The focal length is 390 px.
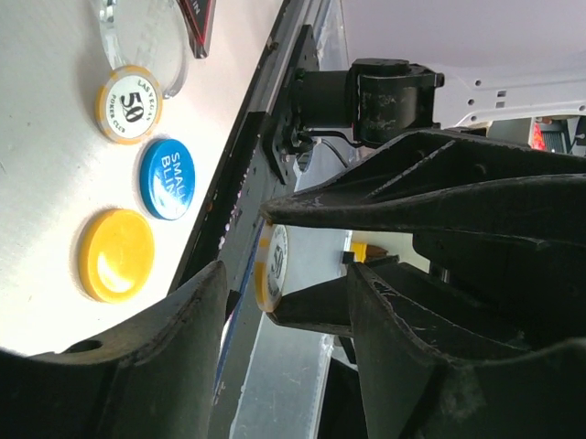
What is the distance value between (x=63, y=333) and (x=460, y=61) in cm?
74.1

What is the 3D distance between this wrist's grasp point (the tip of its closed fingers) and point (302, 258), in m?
0.407

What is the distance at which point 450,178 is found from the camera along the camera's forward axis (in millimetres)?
154

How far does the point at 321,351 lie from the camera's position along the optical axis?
2.347ft

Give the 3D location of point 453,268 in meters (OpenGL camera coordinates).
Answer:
(0.071, -0.022, -0.174)

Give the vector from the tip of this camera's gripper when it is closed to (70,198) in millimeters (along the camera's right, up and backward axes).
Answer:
(-98, 28, -27)

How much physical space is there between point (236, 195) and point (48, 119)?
0.610ft

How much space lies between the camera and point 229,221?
32.7cm

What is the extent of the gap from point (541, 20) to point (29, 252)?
74.2cm

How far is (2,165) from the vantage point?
14.6 cm

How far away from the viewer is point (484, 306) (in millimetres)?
157

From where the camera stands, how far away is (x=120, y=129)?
197 mm

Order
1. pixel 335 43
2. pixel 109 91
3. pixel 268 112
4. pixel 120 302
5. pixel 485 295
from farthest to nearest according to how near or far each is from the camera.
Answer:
pixel 335 43 > pixel 268 112 > pixel 120 302 > pixel 109 91 > pixel 485 295

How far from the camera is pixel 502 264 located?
0.152m

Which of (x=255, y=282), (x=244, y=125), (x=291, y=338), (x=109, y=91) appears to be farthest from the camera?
(x=291, y=338)

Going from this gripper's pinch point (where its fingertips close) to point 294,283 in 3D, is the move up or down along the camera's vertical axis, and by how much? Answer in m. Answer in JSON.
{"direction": "down", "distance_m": 0.066}

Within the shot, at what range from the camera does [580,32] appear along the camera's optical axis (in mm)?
610

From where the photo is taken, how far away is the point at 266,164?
0.397 m

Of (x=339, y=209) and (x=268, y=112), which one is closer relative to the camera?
(x=339, y=209)

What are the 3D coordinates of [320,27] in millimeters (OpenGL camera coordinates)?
(38, 263, -539)

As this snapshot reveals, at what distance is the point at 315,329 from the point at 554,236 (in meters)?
0.087

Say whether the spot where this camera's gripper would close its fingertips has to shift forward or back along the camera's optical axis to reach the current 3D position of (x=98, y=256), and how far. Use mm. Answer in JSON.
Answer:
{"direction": "forward", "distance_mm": 40}

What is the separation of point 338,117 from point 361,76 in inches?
1.99

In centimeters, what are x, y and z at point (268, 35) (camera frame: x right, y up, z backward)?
(-2.4, 18.1, -38.6)

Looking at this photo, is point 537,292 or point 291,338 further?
point 291,338

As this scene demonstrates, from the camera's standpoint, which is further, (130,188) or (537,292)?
(130,188)
